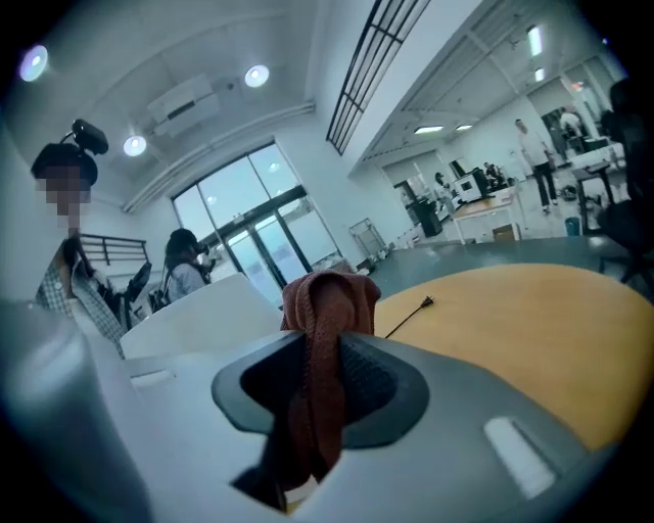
how far away is the point at (208,238) from the camera in this shot
Answer in centimeters. Roughly is fine. Don't use digits.
Three hundred thirty-five centimetres.
Ranking the point at (401,169) and the point at (191,204) by distance from the camera, which comes out farther?
The point at (401,169).
is the point at (343,175) further away than 800 centimetres from cam
No.
Find the distance between the point at (426,377) and the camera. Answer in centimeters. Roughly is fine. Don't use digits.
Four centimetres.
Looking at this photo, what's the depth of the point at (388,236), in centimeters? Roughly is fine. Don't use digits.
Three hundred eighty-six centimetres.
